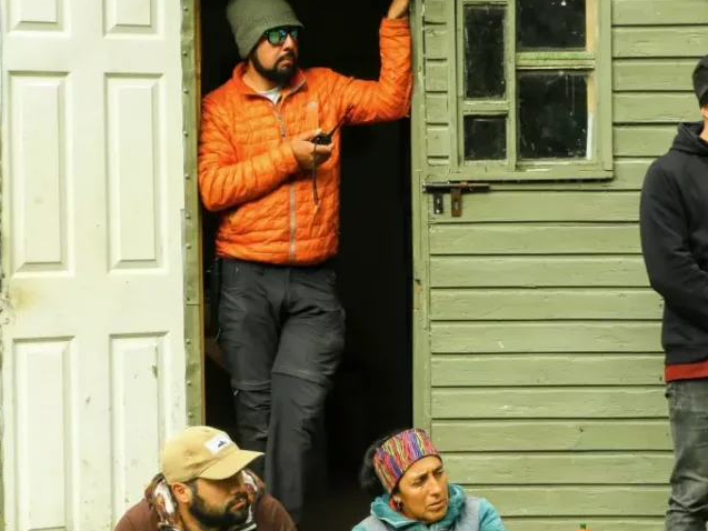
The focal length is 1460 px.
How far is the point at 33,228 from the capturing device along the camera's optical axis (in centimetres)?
543

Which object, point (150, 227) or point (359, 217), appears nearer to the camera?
point (150, 227)

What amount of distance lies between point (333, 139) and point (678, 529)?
2000 millimetres

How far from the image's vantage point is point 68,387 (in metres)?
5.47

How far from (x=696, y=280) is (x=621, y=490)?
4.35 ft

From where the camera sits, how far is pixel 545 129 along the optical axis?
575 centimetres

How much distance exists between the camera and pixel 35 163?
214 inches

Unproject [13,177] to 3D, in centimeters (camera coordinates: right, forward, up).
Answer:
(-127, 541, 33)

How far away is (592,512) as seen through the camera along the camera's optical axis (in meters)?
5.75

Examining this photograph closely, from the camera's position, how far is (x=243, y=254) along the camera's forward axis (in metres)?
5.70

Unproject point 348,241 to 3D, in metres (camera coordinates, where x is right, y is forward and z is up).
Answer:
(-0.03, 8.26, 0.14)

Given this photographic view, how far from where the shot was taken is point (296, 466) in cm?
560

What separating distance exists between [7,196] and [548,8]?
2218 millimetres

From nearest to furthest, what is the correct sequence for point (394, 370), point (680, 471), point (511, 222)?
point (680, 471) < point (511, 222) < point (394, 370)

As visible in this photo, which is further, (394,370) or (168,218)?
(394,370)

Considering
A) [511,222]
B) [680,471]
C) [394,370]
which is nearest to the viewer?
[680,471]

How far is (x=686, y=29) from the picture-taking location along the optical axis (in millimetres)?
5693

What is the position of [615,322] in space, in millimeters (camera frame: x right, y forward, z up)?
(1027, 5748, -225)

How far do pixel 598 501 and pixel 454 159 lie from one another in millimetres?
1458

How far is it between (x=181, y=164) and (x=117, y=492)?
1271mm

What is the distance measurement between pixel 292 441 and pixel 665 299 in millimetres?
1596

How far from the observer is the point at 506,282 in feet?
18.9

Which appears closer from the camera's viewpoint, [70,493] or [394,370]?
[70,493]
